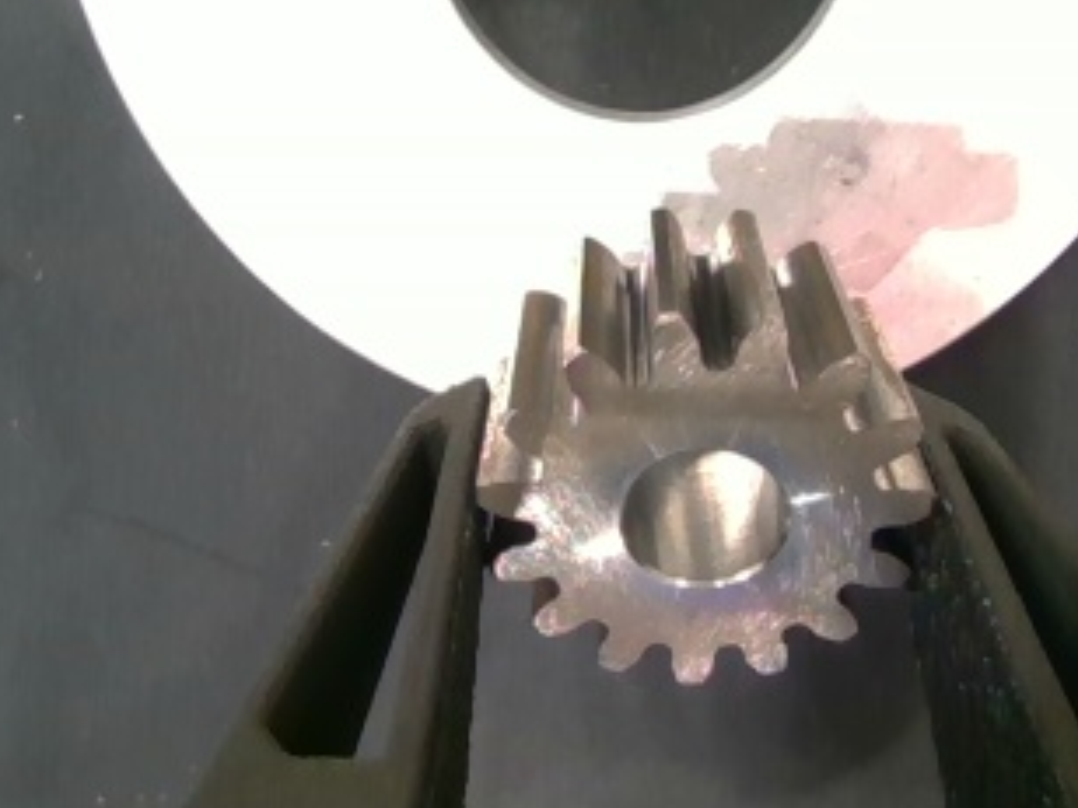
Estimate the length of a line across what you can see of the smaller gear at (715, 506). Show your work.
True size ~ 4.6 cm
Opposite edges: (588, 241), (786, 655)
Size in the image = sqrt((786 - 588)**2 + (655 - 241)**2) = 459 px
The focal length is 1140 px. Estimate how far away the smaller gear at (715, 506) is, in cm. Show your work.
Distance from the camera = focal length * true size / size in the image = 1140 * 4.6 / 459 = 11.4 cm
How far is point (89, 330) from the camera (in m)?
0.165
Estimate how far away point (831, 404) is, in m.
0.098
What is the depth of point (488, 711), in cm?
19.7
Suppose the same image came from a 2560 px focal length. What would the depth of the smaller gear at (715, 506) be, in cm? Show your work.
Distance from the camera = focal length * true size / size in the image = 2560 * 4.6 / 459 = 25.7 cm
